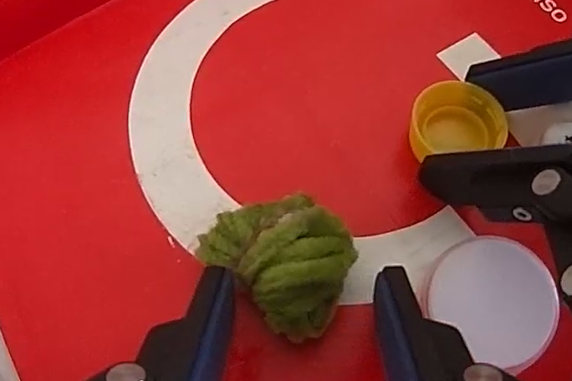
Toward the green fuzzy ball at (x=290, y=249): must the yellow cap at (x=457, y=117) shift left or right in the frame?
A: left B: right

A

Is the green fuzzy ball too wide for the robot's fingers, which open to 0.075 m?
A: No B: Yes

A

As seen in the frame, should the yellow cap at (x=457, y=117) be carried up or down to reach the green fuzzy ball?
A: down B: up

A

